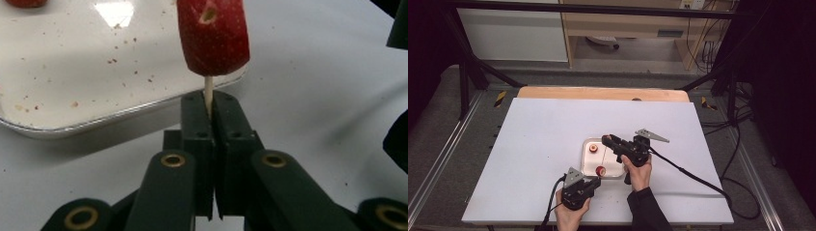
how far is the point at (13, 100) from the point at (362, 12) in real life 40.3 cm
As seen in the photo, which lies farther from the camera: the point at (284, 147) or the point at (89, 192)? the point at (284, 147)
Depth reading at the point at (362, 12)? 37.6 cm
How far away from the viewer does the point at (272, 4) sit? 29.3 cm
